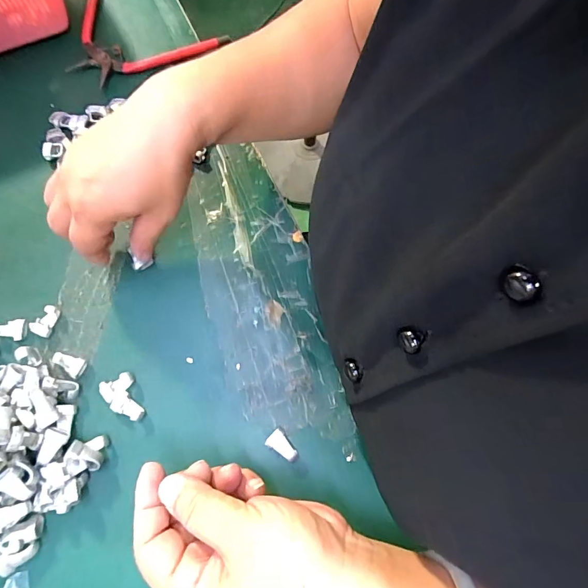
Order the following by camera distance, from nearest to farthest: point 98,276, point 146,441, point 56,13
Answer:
1. point 146,441
2. point 98,276
3. point 56,13

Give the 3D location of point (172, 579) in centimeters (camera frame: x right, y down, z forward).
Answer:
(-5.8, 13.4, 18.4)

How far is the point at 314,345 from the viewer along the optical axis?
29.2cm

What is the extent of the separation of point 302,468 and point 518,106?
0.24 metres

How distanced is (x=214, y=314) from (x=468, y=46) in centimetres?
22.7

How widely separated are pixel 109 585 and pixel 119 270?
21.1cm

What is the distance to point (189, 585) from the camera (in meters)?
0.18

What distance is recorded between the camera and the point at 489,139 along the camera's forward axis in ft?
0.44

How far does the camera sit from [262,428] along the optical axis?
274mm

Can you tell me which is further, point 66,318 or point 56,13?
point 56,13

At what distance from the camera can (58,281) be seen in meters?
0.30

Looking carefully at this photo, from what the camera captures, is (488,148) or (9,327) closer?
(488,148)

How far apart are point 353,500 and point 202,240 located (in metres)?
0.22

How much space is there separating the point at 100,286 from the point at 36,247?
6.5 centimetres

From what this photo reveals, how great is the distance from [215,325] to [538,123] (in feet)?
0.77

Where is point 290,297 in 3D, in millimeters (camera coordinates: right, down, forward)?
(-4, 2, 304)

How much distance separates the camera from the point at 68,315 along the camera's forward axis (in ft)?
0.96

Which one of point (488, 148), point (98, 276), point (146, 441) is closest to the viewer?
point (488, 148)

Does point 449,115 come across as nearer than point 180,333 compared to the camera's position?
Yes

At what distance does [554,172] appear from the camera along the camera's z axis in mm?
120

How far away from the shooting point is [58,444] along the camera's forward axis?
0.25 meters

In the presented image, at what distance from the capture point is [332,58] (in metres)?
0.28

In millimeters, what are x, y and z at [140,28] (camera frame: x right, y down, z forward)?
(-157, -270, 382)
